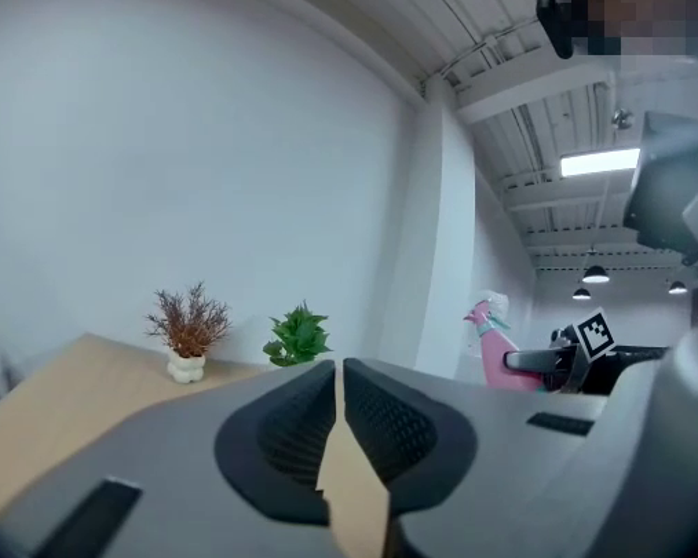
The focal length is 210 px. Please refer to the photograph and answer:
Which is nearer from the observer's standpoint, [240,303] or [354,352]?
[240,303]

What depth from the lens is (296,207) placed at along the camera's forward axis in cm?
109.3

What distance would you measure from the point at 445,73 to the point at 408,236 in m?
1.964

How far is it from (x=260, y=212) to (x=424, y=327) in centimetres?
126.1

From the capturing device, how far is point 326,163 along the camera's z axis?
118.6 cm

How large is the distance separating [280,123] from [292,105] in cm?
17.7

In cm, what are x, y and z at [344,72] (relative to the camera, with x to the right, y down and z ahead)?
(-2.7, -162.5, 118.1)

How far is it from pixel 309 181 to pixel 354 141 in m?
0.532

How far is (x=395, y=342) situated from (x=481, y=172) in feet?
8.171

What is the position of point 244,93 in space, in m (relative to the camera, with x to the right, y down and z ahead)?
(-0.582, -1.013, 0.805)

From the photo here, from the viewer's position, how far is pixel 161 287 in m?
0.713

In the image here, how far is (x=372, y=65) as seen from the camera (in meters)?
1.302

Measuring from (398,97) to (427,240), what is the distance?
1.500m

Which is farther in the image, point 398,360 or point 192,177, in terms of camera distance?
point 398,360

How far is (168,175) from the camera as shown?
0.675 m

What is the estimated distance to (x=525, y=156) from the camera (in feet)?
7.508

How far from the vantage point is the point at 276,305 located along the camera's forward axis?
1.068 meters

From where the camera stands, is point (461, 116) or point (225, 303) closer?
point (225, 303)

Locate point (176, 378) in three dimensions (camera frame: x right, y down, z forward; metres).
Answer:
(-0.559, 0.340, 0.539)

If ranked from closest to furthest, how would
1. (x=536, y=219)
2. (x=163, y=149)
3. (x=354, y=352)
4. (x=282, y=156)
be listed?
(x=163, y=149)
(x=282, y=156)
(x=354, y=352)
(x=536, y=219)

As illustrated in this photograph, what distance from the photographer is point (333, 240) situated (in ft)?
4.175

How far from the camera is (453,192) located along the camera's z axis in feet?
5.165

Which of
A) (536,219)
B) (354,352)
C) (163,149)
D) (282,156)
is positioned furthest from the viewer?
(536,219)
